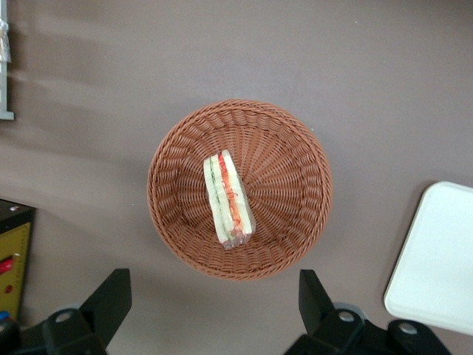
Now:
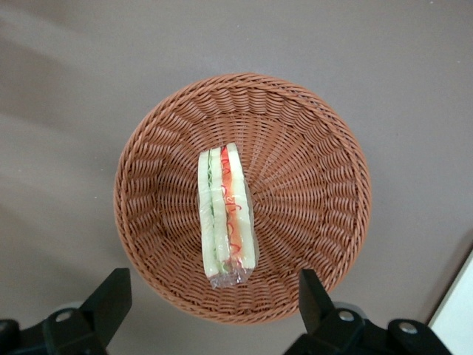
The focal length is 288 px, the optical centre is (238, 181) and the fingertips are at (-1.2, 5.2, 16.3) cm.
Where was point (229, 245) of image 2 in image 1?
[232, 220]
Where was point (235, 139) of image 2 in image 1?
[227, 146]
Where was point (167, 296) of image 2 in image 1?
[196, 267]
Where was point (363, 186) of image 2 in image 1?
[324, 166]
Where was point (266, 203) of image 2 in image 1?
[257, 189]
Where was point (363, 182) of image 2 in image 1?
[323, 163]
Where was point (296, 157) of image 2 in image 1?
[274, 152]
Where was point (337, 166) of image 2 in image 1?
[304, 154]
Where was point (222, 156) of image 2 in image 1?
[219, 160]
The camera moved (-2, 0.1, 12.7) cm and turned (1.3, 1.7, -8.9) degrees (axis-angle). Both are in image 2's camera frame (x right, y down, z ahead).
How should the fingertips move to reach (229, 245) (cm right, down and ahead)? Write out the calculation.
Same point in image 1: (232, 220)
Lens distortion: small
With the camera's turn undone = (232, 220) rotated by (-1.3, -1.7, 8.9) degrees = (217, 225)
Disparity in y = 225 - 245 = -20 px
Pixels from centre = 225 - 181 = 44 px
Depth = (focal length * move down - pixels from centre * move ahead) / disparity = (288 * 0.1 - 44 * 12.7) / (-20) = (28.8 - 558.8) / (-20) = -530 / (-20) = 26.5 cm
Right of the camera = (x - centre x) * depth / focal length = (229 - 238) * 26.5 / 288 = -0.8 cm
Down from the camera = (y - centre y) * depth / focal length = (245 - 181) * 26.5 / 288 = 5.9 cm
Offset = (right, down, depth) - fingertips = (-0.8, 5.9, 26.5) - (-1.2, 5.2, 16.3) = (0.4, 0.7, 10.2) cm
Would the fingertips close on that exact spot? no
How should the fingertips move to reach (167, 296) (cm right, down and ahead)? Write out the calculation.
Same point in image 1: (196, 267)
Lens distortion: small
With the camera's turn undone = (196, 267) rotated by (-1.3, -1.7, 8.9) degrees = (173, 266)
Disparity in y = 266 - 296 = -30 px
Pixels from centre = 266 - 181 = 85 px
Depth = (focal length * move down - pixels from centre * move ahead) / disparity = (288 * 0.1 - 85 * 12.7) / (-30) = (28.8 - 1079.5) / (-30) = -1050.7 / (-30) = 35.0 cm
Right of the camera ≈ -8.7 cm
Down from the camera ≈ 14.2 cm
Offset = (right, down, depth) - fingertips = (-8.7, 14.2, 35.0) - (-1.2, 5.2, 16.3) = (-7.5, 9.0, 18.7) cm
Would the fingertips close on that exact spot? no
